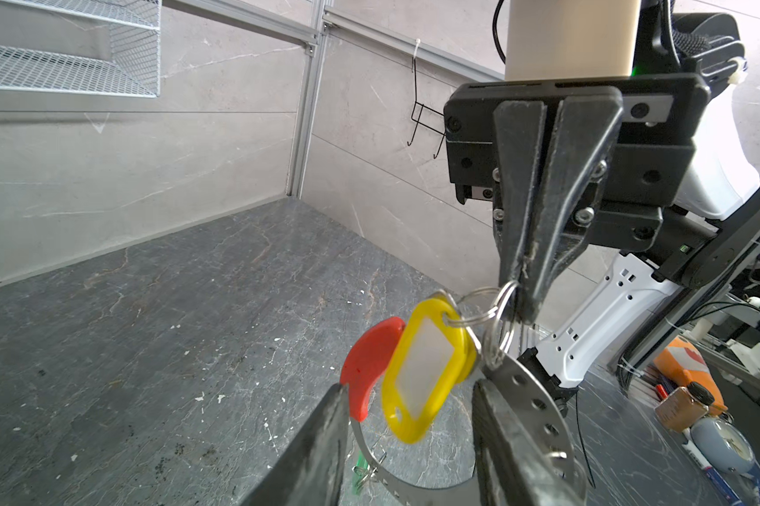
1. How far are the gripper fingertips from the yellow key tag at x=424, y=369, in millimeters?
14
